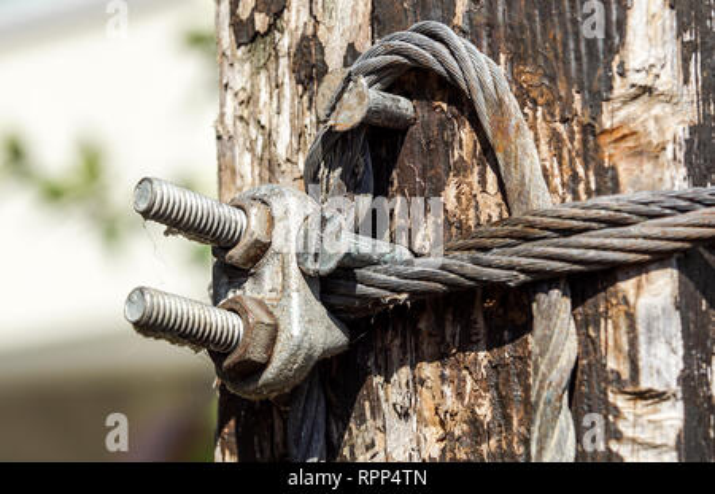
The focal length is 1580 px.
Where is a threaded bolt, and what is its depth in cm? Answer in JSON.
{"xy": [183, 320], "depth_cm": 37.6}
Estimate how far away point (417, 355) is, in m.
0.39
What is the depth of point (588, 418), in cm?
35.7
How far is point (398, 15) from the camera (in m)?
0.40
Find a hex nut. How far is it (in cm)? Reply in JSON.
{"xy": [250, 339], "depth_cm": 38.7}
